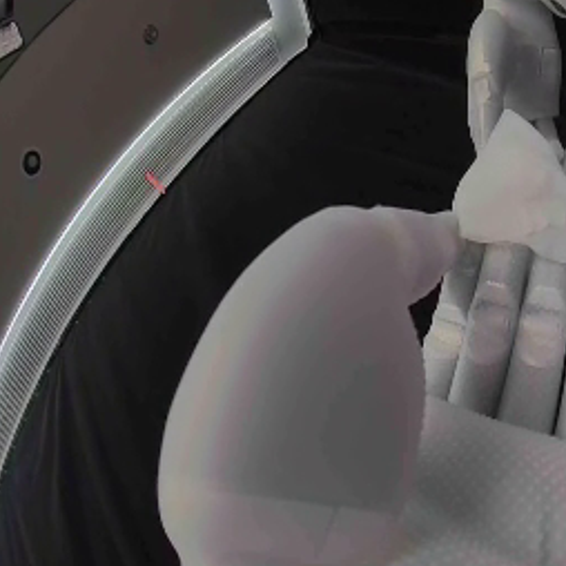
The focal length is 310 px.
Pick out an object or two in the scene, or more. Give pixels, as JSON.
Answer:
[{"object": "mask", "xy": [520, 190]}]

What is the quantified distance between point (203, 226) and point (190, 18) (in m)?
0.732

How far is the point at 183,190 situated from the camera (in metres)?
1.237

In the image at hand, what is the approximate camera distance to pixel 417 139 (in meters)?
0.819

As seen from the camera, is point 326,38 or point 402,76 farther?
point 326,38

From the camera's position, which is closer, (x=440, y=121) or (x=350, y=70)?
(x=440, y=121)

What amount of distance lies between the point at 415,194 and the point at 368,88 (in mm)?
495

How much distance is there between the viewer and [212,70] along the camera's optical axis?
4.071 feet

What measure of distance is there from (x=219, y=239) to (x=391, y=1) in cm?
104.5

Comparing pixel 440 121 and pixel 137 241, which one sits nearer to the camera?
pixel 440 121

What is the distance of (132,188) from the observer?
48.70 inches

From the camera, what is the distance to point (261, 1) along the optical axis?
3.995ft

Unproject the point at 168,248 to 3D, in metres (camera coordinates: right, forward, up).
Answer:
(-0.434, 1.127, 0.096)

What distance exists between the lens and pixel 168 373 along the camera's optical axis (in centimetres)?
90.5

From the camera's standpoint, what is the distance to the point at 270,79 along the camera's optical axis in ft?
4.432

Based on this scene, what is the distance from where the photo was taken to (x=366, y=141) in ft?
2.986

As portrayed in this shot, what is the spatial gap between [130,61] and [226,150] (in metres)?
0.508

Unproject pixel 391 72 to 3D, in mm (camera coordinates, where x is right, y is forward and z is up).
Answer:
(388, 1010, 664)
